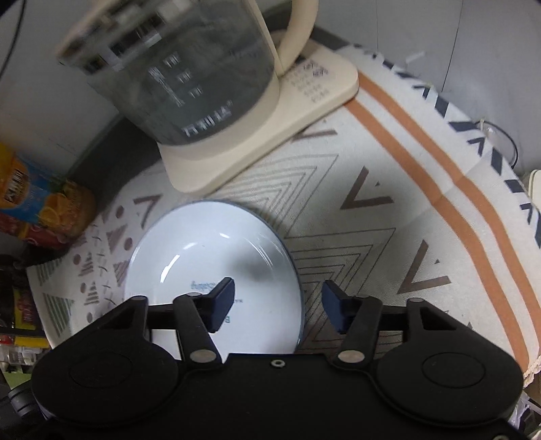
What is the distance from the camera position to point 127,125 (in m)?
0.286

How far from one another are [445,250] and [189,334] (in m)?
0.185

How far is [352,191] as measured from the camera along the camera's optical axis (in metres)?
0.203

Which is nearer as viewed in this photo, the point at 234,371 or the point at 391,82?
the point at 234,371

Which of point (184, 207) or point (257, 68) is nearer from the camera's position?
point (257, 68)

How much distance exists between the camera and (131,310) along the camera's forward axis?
0.257 ft

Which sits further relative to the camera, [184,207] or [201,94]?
[184,207]

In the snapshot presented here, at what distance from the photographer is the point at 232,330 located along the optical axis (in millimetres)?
196

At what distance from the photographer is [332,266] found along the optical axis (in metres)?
0.189

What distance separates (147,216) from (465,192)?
31.7 centimetres

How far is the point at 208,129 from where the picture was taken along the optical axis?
0.606 feet

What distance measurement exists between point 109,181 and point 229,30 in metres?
0.270

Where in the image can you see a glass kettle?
(189, 71)

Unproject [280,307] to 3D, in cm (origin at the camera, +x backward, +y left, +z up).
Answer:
(-19.0, -0.2, -6.6)

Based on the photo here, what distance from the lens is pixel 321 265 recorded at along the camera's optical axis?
191 mm

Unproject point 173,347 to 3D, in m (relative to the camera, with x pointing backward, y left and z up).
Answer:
(-0.187, 0.091, -0.108)

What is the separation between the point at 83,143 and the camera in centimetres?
27.6

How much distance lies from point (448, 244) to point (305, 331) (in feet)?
0.430
